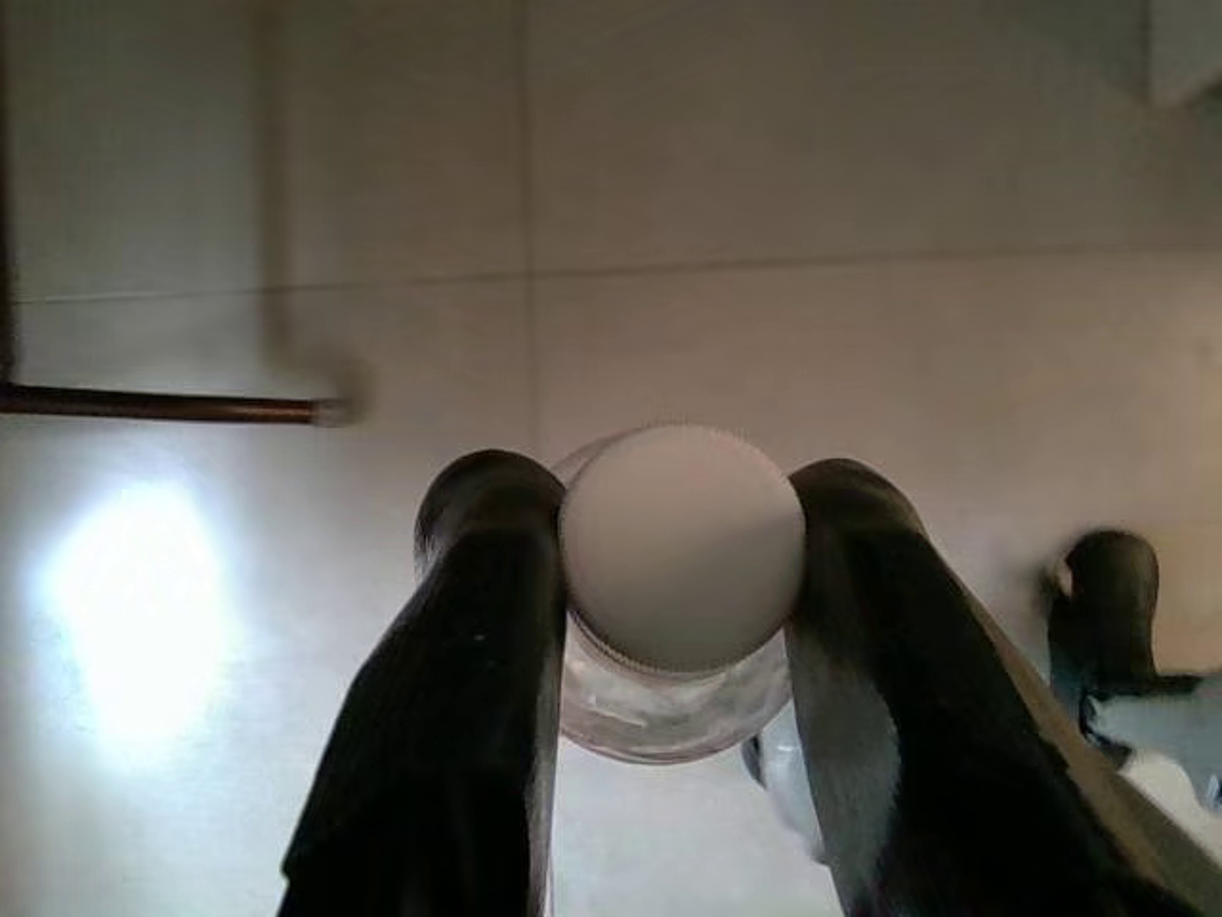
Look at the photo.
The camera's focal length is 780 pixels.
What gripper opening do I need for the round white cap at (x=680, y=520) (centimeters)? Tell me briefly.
About 2.6cm, judging by the image.
